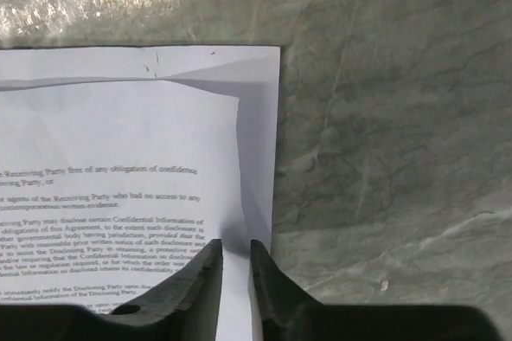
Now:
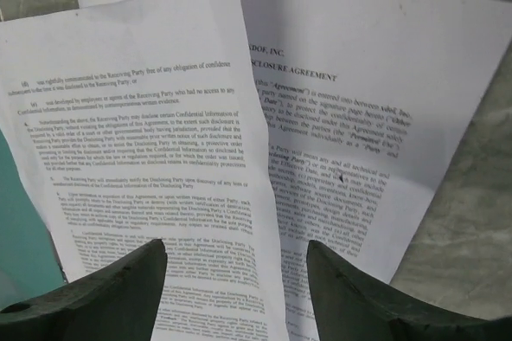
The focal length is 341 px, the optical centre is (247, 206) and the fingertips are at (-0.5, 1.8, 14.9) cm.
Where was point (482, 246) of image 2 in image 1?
[341, 283]
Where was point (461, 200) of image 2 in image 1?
[303, 248]
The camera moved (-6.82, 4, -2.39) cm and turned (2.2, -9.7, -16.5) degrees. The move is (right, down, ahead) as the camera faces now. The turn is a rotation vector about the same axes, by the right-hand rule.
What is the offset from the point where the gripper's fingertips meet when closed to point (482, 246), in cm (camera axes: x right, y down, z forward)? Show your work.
Match in image 1: (341, 283)
Lens distortion: small
Without the rotation = (341, 283) rotated by (-2.2, 9.7, 16.5) degrees = (377, 336)
Disparity in x = 377 - 482 = -105 px
Pixels from centre = 377 - 247 = 130 px
Depth = (focal length · move right - pixels from centre · move ahead) / disparity = (341 · (-6.82) - 130 · (-2.39)) / (-105) = (-2325.62 - (-310.7)) / (-105) = -2014.92 / (-105) = 19.2 cm
Right of the camera ≈ 13.4 cm
Down from the camera ≈ 2.3 cm
Offset = (right, down, depth) - fingertips = (13.4, 2.3, 19.2) - (-0.5, 1.8, 14.9) = (13.9, 0.5, 4.3) cm
Between the fingers? no
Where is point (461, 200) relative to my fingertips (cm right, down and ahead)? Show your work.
Match in image 1: (303, 248)
Lens distortion: small
Without the rotation = (303, 248) rotated by (-2.2, 9.7, 16.5) degrees = (347, 287)
Disparity in x = 347 - 461 = -114 px
Pixels from centre = 347 - 247 = 100 px
Depth = (focal length · move right - pixels from centre · move ahead) / disparity = (341 · (-6.82) - 100 · (-2.39)) / (-114) = (-2325.62 - (-239)) / (-114) = -2086.62 / (-114) = 18.3 cm
Right of the camera = (x - centre x) · depth / focal length = (461 - 247) · 18.3 / 341 = 11.5 cm
Down from the camera = (y - centre y) · depth / focal length = (200 - 206) · 18.3 / 341 = -0.3 cm
Offset = (right, down, depth) - fingertips = (11.5, -0.3, 18.3) - (-0.5, 1.8, 14.9) = (12.0, -2.1, 3.4) cm
Between the fingers? no
